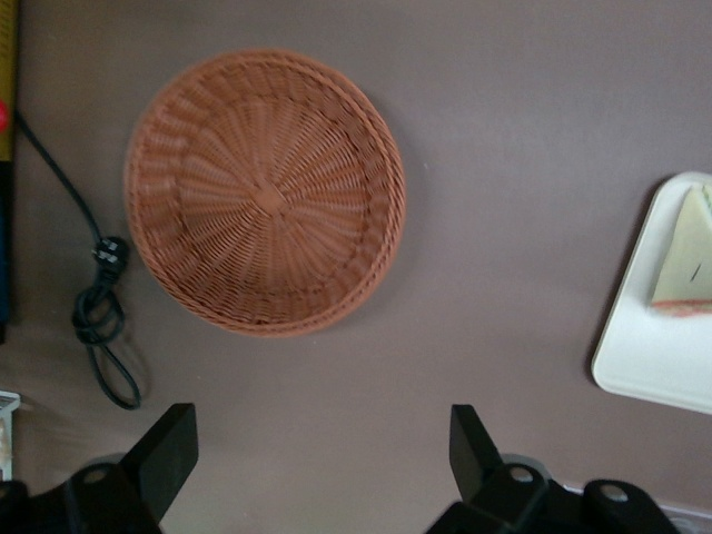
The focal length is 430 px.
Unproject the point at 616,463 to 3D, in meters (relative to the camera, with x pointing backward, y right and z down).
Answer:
(-0.556, 0.335, 0.247)

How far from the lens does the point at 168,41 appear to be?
0.467m

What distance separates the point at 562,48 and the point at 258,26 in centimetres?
32.3

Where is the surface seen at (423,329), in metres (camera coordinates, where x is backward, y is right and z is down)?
(-0.528, 0.079, 0.070)

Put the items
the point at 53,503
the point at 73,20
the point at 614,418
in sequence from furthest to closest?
1. the point at 614,418
2. the point at 73,20
3. the point at 53,503

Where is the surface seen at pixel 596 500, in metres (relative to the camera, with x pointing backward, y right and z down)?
(-0.094, 0.052, 0.050)

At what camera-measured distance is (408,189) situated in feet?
1.608

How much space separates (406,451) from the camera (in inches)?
22.29

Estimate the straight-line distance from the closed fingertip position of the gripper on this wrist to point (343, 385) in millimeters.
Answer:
396

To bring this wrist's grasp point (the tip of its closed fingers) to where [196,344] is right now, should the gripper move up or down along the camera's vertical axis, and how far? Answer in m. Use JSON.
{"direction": "down", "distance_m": 0.038}

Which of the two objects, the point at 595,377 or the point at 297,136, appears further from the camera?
the point at 595,377

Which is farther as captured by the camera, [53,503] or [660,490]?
[660,490]

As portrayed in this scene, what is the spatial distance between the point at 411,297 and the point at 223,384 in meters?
0.267

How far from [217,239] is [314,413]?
252 mm

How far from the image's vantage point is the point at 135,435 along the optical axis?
57.9 cm

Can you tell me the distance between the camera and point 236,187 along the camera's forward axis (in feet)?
1.599

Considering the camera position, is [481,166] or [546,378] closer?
[481,166]

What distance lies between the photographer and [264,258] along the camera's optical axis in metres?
0.503

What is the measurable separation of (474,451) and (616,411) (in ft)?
1.739

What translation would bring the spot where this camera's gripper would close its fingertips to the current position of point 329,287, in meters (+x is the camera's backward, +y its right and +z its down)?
(-0.331, -0.021, -0.035)

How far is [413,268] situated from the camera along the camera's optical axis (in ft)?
1.675

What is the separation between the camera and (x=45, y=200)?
1.682 ft

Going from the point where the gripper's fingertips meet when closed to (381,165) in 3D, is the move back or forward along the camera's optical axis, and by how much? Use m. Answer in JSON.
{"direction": "forward", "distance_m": 0.273}

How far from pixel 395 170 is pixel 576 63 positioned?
231 mm

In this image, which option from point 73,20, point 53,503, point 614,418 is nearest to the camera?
point 53,503

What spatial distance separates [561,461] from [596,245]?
0.285m

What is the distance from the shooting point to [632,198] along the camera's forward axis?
482 mm
